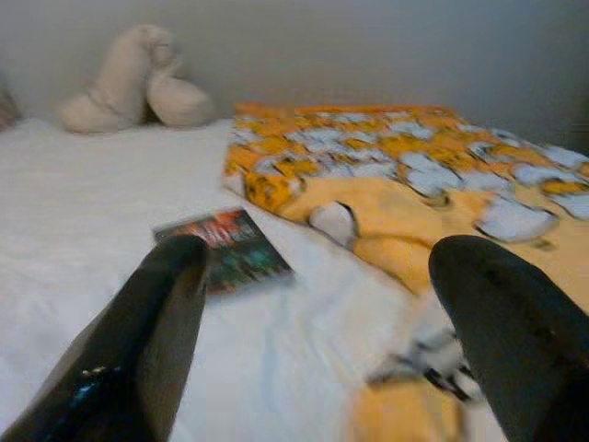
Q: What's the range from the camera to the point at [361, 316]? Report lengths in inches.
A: 14.6 in
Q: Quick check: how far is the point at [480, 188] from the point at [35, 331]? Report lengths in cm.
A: 66.0 cm
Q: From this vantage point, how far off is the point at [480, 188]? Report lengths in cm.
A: 64.3 cm
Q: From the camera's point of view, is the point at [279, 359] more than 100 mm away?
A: yes
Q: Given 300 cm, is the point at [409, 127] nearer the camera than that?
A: yes
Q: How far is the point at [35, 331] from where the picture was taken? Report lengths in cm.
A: 34.7 cm
